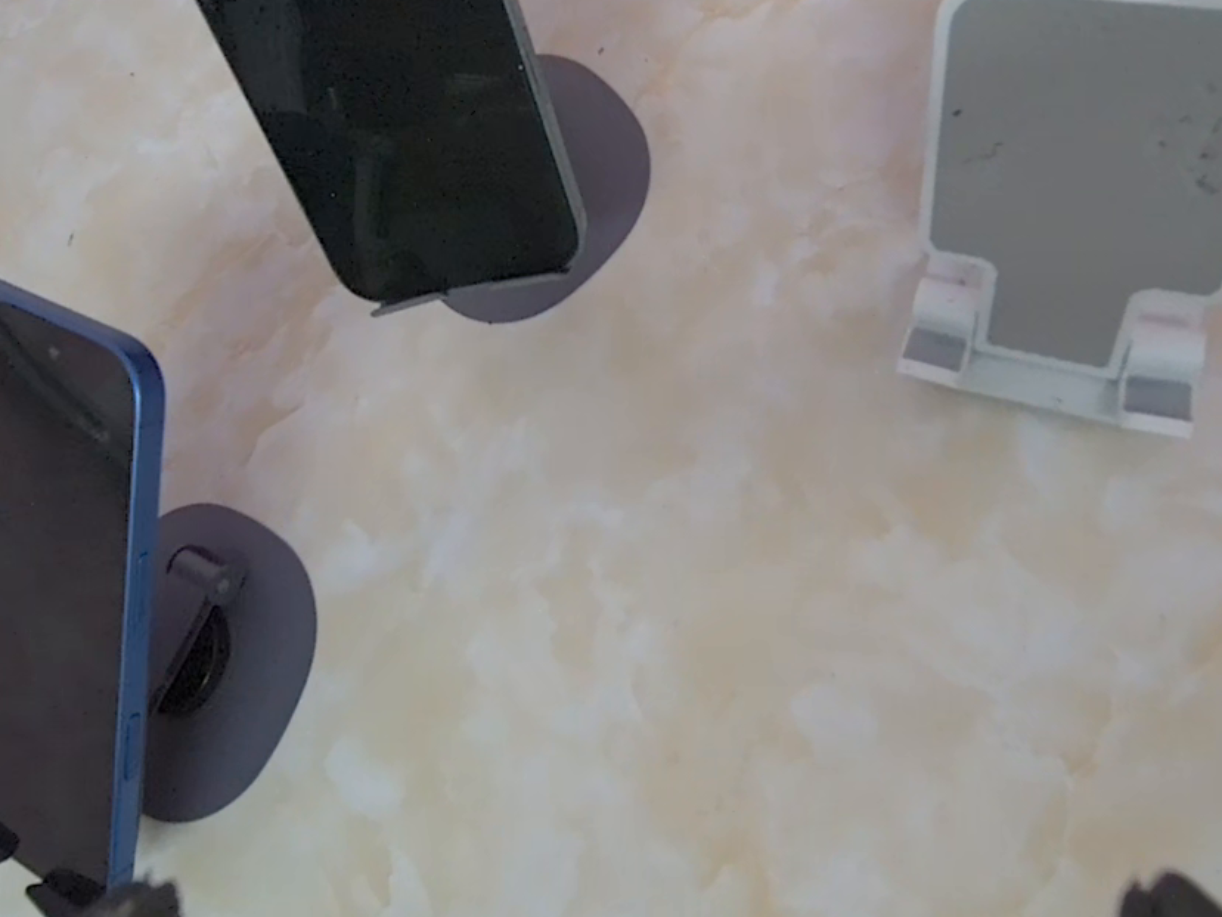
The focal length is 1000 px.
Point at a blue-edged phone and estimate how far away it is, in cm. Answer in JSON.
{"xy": [45, 383], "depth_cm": 23.0}
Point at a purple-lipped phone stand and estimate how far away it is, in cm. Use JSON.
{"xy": [605, 136], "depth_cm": 31.2}
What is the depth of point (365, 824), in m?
0.270
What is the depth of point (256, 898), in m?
0.272
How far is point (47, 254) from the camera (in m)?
0.367
